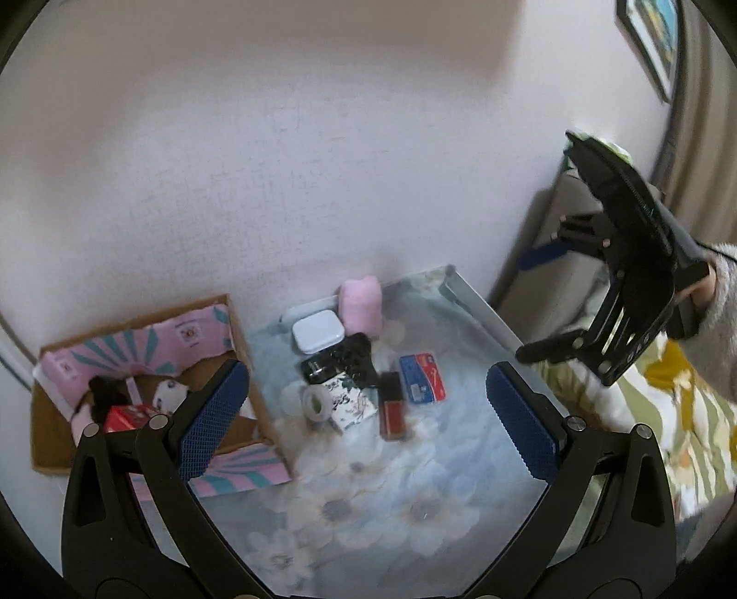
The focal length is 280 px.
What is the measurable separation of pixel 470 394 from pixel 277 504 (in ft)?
0.84

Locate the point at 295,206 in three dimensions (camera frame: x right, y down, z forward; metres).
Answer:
(-0.071, -0.087, 0.256)

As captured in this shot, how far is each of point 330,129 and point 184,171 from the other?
0.444 ft

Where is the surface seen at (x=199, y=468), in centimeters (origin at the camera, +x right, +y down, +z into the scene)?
(-5.2, 5.3, 6.3)

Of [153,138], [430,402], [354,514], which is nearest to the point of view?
[153,138]

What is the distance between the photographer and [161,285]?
0.742ft

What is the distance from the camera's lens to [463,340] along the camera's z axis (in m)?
0.38

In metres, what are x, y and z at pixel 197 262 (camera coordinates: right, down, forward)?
(-0.166, -0.034, 0.236)

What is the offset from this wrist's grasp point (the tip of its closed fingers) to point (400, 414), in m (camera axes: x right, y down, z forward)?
(0.035, 0.096, 0.164)

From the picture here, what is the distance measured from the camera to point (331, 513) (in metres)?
0.21

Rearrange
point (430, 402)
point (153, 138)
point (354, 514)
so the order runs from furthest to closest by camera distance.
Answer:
point (430, 402)
point (354, 514)
point (153, 138)

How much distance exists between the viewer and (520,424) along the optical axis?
3.04 inches

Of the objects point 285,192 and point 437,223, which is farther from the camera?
point 437,223

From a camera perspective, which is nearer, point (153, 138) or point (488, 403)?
point (153, 138)

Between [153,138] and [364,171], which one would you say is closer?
[153,138]

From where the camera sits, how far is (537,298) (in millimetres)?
477

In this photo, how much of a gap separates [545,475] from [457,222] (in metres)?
0.36

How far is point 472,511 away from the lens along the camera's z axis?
8.47 inches

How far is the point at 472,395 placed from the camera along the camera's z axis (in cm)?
32.1

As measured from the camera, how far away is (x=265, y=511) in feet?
0.67

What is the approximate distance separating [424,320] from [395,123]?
10.53 inches

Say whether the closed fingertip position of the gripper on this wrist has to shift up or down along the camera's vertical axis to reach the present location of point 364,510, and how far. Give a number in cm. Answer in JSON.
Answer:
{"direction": "down", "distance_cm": 17.2}

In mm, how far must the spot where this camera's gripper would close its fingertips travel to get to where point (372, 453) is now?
185

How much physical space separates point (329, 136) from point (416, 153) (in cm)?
10.2

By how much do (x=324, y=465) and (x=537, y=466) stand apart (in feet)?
0.79

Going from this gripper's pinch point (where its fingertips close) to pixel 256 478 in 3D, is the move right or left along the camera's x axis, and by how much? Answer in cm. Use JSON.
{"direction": "left", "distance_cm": 10.2}

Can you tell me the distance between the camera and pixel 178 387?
10.09 inches
